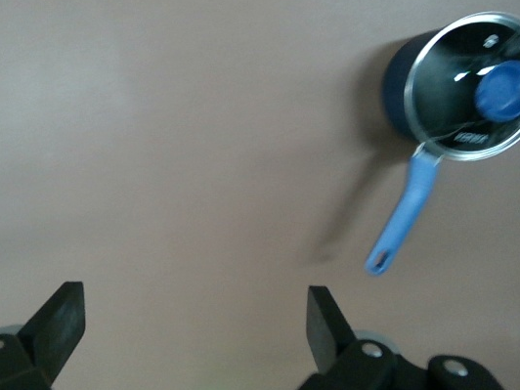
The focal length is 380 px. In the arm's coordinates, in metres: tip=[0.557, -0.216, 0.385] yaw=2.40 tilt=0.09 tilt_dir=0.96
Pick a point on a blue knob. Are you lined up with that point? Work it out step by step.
Blue knob: pixel (502, 93)
Where the gripper would land: (209, 159)
Gap right in the picture ≈ 0.316 m
Gap up in the picture ≈ 0.087 m
Picture right, in the arm's axes = (cos(yaw), sin(yaw)) = (cos(2.40), sin(2.40)) = (-0.737, 0.675)
Picture up, in the arm's axes = (-sin(yaw), cos(yaw)) = (-0.675, -0.737)
Move = gap right × picture right + gap up × picture up = 0.316 × (-0.737, 0.675) + 0.087 × (-0.675, -0.737) = (-0.292, 0.149) m
New position = tip + move = (0.557, -0.216) + (-0.292, 0.149) = (0.265, -0.067) m
Distance to move = √((-0.292)² + 0.149²) = 0.328 m
Lined up (within 0.02 m)? 0.328 ≥ 0.02, so no
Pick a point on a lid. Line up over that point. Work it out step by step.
Lid: pixel (467, 86)
Where the gripper would land: (209, 159)
Gap right in the picture ≈ 0.312 m
Gap up in the picture ≈ 0.096 m
Picture right, in the arm's axes = (cos(yaw), sin(yaw)) = (cos(2.40), sin(2.40)) = (-0.737, 0.675)
Picture up, in the arm's axes = (-sin(yaw), cos(yaw)) = (-0.675, -0.737)
Move = gap right × picture right + gap up × picture up = 0.312 × (-0.737, 0.675) + 0.096 × (-0.675, -0.737) = (-0.295, 0.140) m
New position = tip + move = (0.557, -0.216) + (-0.295, 0.140) = (0.262, -0.076) m
Distance to move = √((-0.295)² + 0.140²) = 0.327 m
Lined up to begin with (within 0.02 m)? 0.327 ≥ 0.02, so no
